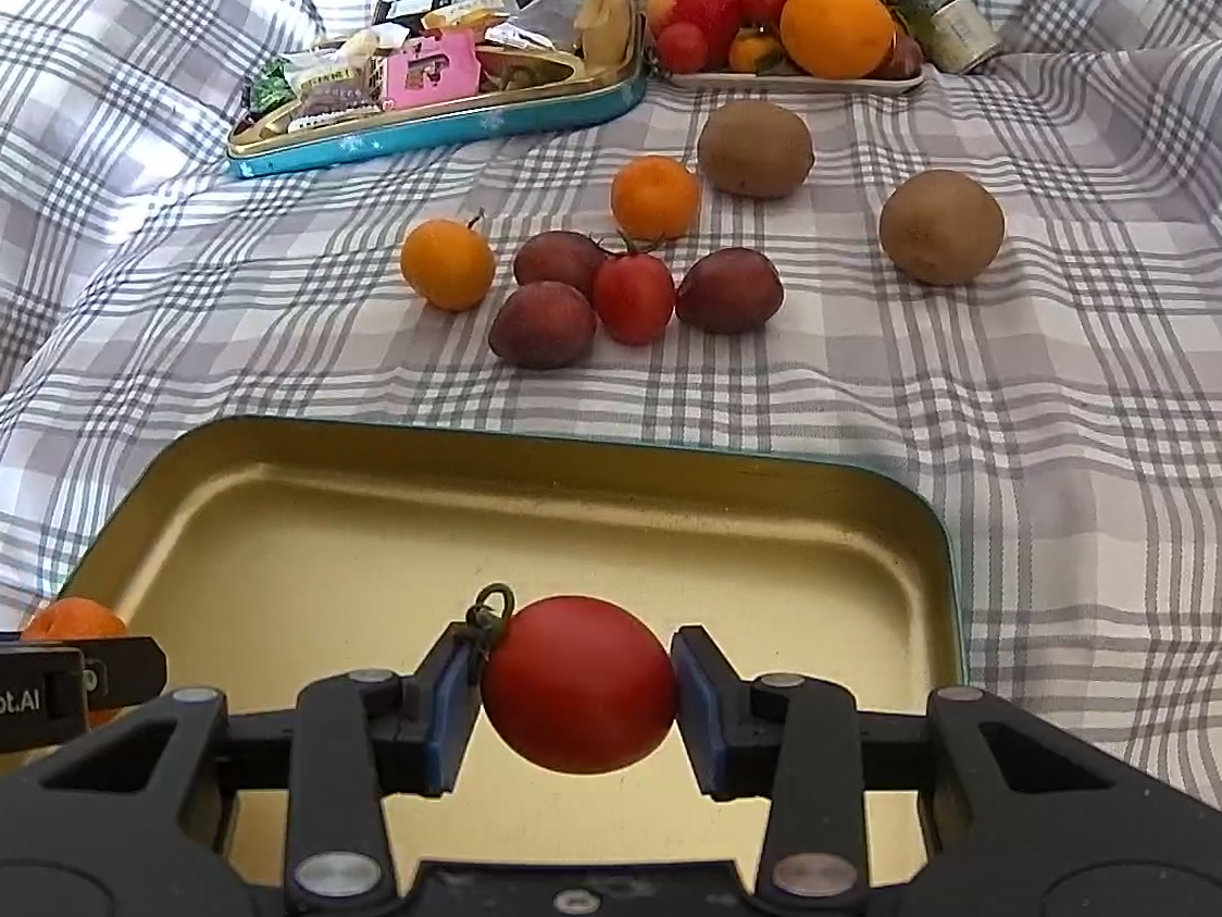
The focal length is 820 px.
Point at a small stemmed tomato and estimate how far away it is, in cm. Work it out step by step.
Pixel: (634, 297)
Edge pixels: (624, 256), (645, 346)
Size in the image = √((645 - 624)² + (346 - 256)²) = 92 px
Physical size ≈ 3.8 cm
Depth = focal length · physical size / size in the image = 820 · 3.8 / 92 = 33.9 cm
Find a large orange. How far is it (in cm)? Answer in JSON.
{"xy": [834, 26], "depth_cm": 43.7}
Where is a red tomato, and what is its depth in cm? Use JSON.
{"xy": [578, 683], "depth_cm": 11.3}
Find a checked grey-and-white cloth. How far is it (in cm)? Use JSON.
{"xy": [1105, 438], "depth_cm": 26.5}
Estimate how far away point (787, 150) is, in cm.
37.8
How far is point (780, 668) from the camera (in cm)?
25.2
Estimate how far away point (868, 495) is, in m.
0.270
